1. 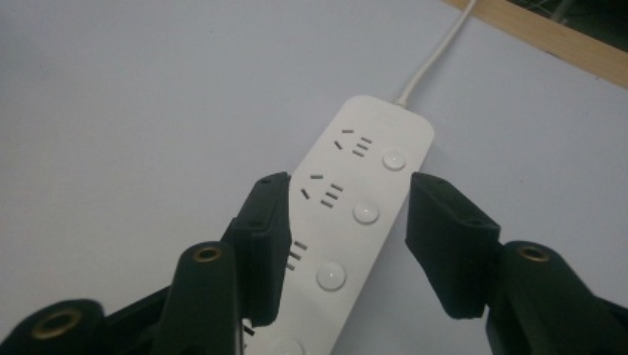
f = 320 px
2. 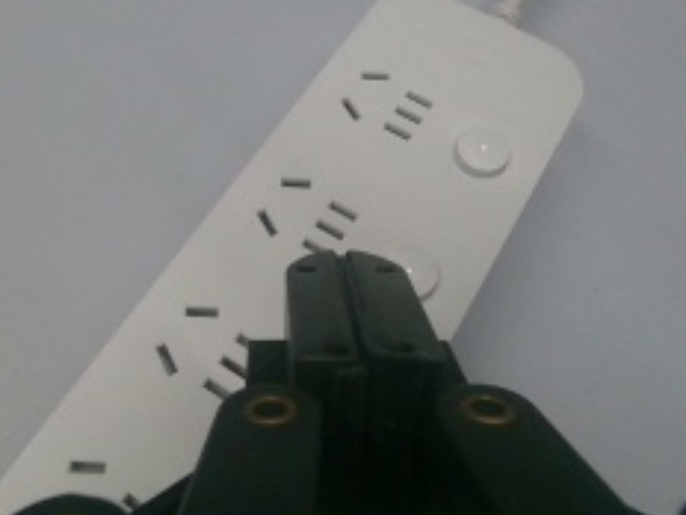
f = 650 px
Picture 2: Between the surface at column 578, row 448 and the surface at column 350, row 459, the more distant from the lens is the surface at column 578, row 448.
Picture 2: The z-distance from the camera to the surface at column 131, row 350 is 5.7 inches.
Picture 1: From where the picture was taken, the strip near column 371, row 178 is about 7.8 inches away.
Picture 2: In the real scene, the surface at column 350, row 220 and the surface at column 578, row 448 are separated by 3.4 inches, point to point.
